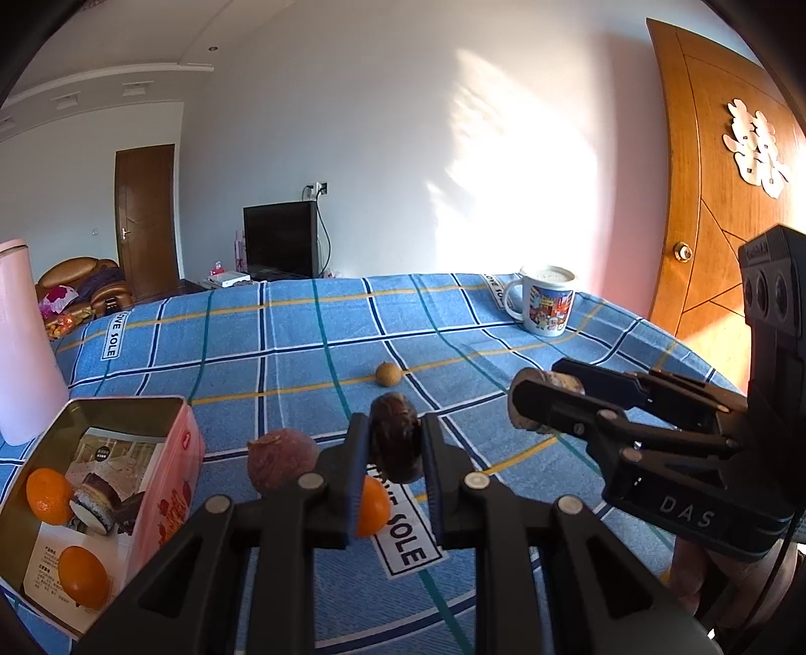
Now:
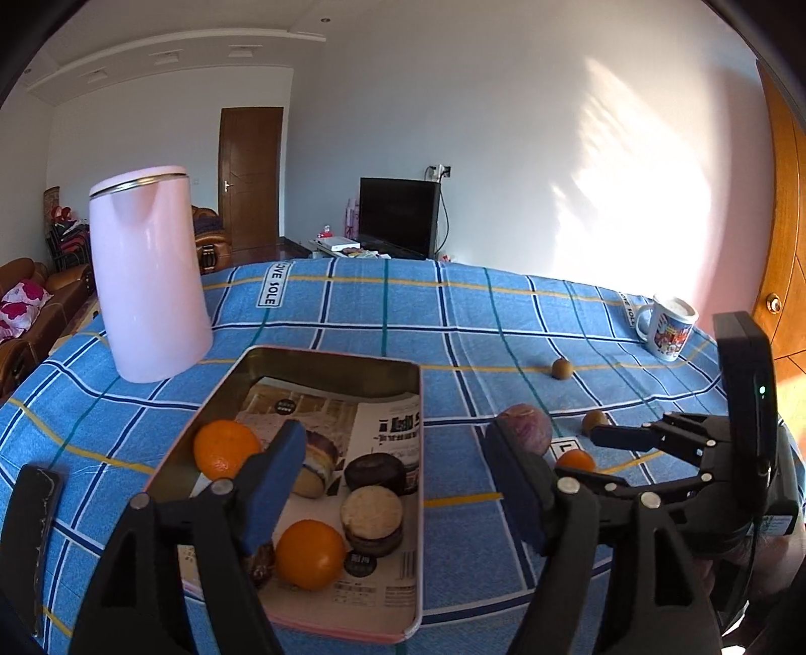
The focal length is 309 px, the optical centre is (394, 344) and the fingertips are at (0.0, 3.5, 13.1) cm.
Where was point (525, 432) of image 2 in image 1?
[268, 462]
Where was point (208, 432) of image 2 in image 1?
[32, 479]
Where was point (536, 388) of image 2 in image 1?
[350, 402]
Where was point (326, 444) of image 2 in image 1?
[102, 484]
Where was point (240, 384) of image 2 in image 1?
[71, 437]
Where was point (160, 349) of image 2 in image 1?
[22, 412]
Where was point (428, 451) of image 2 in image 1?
[206, 487]
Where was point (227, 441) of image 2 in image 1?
[42, 486]
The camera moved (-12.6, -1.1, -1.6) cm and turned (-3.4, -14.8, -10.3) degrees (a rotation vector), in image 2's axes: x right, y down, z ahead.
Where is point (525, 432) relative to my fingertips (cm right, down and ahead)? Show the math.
In image 1: (268, 462)
Lens distortion: too large to triangulate
Estimated depth ≈ 18.8 cm
Right of the camera ≈ 8.8 cm
Down from the camera ≈ 5.8 cm
From the fingertips = (right, down, depth) - fingertips = (8.8, 5.8, 18.8) - (0.0, 3.5, 13.1) = (8.8, 2.3, 5.7) cm
Between the fingers? no
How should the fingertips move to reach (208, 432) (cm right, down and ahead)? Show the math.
In image 1: (32, 479)
Lens distortion: too large to triangulate
Estimated depth ≈ 16.4 cm
Right of the camera ≈ -11.8 cm
Down from the camera ≈ 5.5 cm
From the fingertips = (right, down, depth) - fingertips = (-11.8, 5.5, 16.4) - (0.0, 3.5, 13.1) = (-11.8, 2.0, 3.3) cm
Between the fingers? no
